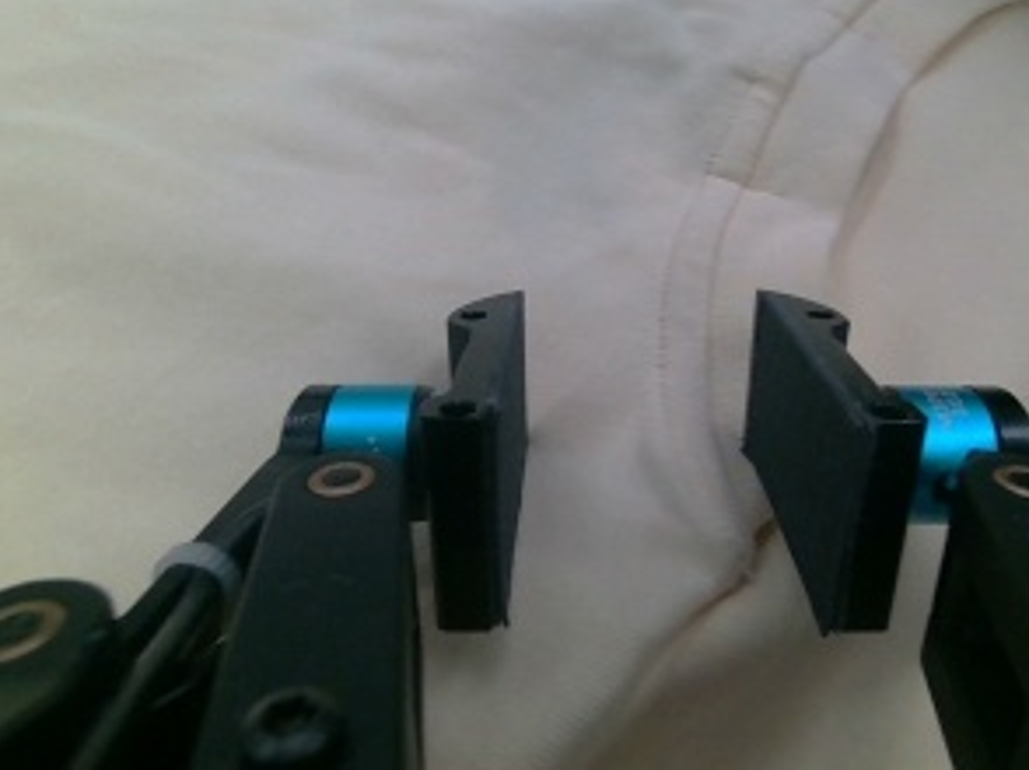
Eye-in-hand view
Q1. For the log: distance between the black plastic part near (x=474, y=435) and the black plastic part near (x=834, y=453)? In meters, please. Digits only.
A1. 0.042

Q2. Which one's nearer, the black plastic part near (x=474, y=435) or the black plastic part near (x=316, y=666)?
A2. black plastic part near (x=316, y=666)

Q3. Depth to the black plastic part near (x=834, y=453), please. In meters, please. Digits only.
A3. 0.090

